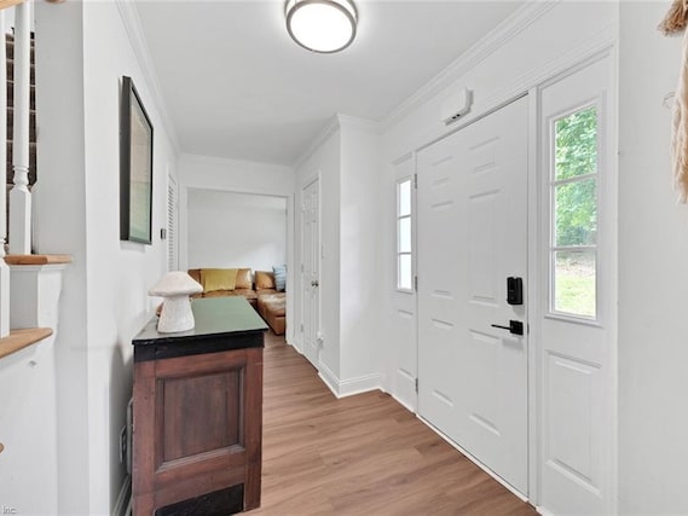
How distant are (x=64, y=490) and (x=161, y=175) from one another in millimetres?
2118

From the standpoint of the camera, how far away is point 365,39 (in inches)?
64.0

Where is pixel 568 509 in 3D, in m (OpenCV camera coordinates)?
(0.98, 1.09, 1.27)

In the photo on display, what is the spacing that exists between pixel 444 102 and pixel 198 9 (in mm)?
1421

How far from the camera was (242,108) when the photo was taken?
2484 mm

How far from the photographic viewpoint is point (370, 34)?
1588 mm

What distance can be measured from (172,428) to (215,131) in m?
2.58

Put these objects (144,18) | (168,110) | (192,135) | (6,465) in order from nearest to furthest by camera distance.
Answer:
(6,465)
(144,18)
(168,110)
(192,135)

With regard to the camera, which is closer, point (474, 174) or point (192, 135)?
point (474, 174)

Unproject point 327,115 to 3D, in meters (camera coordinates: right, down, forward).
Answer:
(-0.13, -1.20, 2.59)

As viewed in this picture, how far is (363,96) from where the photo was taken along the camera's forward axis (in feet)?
7.36

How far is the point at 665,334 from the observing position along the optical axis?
2.46ft

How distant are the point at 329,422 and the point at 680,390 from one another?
197 cm

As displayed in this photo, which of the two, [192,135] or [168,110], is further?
[192,135]

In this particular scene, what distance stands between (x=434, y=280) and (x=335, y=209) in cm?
113

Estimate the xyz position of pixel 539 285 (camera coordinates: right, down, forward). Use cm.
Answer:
(92, 13, 138)

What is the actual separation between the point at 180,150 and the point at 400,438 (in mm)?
3586

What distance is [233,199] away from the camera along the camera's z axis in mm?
6537

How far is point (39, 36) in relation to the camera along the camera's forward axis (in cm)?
103

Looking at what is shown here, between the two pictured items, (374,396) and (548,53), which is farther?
(374,396)

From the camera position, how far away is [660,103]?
0.76 meters

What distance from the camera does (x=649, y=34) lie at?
0.78 metres

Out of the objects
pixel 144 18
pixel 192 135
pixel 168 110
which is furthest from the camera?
pixel 192 135
